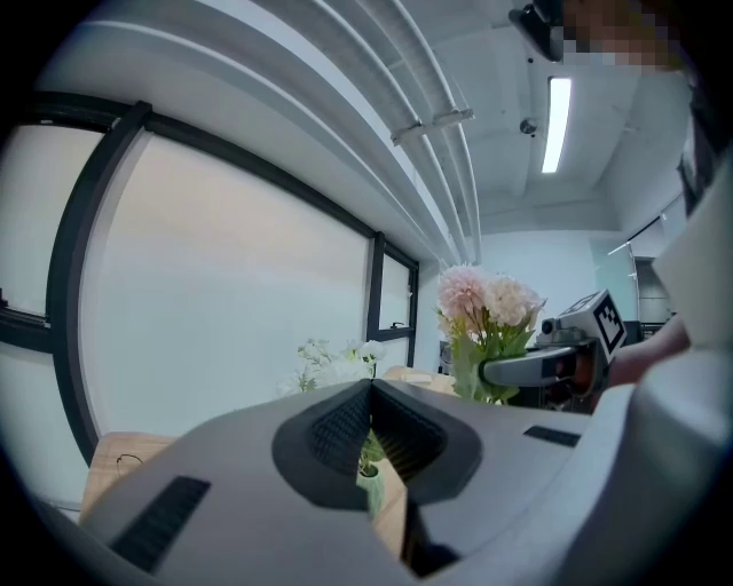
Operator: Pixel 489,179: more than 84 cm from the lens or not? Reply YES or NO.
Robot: YES
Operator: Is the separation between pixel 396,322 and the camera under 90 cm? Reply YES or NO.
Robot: NO
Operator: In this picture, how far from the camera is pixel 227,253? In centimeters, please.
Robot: 62.7 cm
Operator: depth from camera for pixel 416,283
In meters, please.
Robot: 2.116 m
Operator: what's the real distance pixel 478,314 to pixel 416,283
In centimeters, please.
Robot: 202.2 cm
